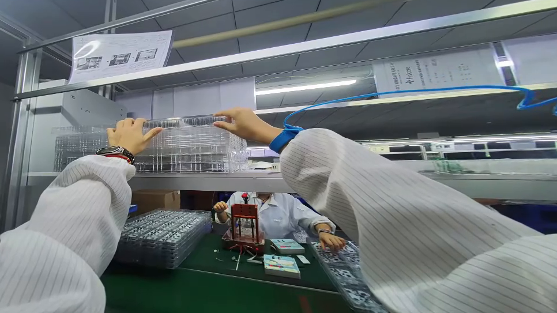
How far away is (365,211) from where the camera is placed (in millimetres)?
186

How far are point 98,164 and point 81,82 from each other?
17.38 inches

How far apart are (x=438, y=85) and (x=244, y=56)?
779 mm

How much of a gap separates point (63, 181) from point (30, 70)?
0.693 m

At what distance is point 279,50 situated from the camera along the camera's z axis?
346 mm

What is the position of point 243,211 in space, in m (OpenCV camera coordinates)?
(-0.174, 0.372, 0.938)

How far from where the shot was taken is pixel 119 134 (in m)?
0.271

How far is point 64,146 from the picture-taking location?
1.067 ft

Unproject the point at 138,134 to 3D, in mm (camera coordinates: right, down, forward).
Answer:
(-272, -59, 293)

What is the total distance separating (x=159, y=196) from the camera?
1.935m

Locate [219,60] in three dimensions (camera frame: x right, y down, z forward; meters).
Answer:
(-0.107, -0.249, 0.331)

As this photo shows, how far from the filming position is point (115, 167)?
18.8 centimetres

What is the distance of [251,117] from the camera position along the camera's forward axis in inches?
12.32

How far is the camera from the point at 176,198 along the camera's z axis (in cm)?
231.9

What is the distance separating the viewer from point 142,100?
830 millimetres

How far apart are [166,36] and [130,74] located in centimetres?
19.9
